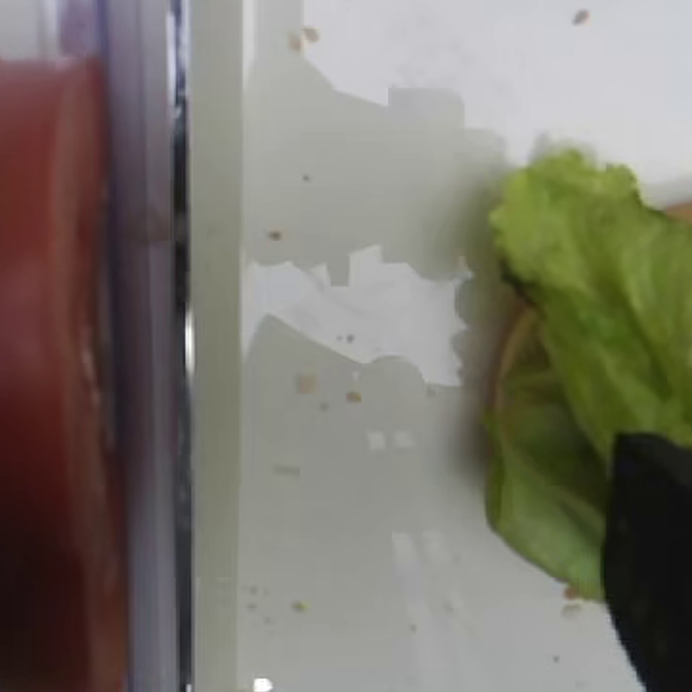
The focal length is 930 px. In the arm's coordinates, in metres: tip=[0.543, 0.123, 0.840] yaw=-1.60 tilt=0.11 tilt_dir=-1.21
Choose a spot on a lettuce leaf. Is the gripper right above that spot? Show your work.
Lettuce leaf: at (675, 333)
Going straight down, the gripper lands at: (273, 340)
Gap right in the picture ≈ 0.060 m
Gap up in the picture ≈ 0.012 m
Picture right, in the arm's axes = (cos(yaw), sin(yaw)) = (cos(-1.60), sin(-1.60)) = (-0.029, -1.000)
Picture up, in the arm's axes = (-sin(yaw), cos(yaw)) = (1.000, -0.029)
Move = gap right · picture right + gap up · picture up = 0.060 · (-0.029, -1.000) + 0.012 · (1.000, -0.029) = (0.010, -0.060) m
Goal = tip + move = (0.543, 0.123) + (0.010, -0.060) = (0.553, 0.063) m
Distance to move = √(0.010² + (-0.060)²) = 0.061 m
Lined up (within 0.02 m)? 0.061 ≥ 0.02, so no
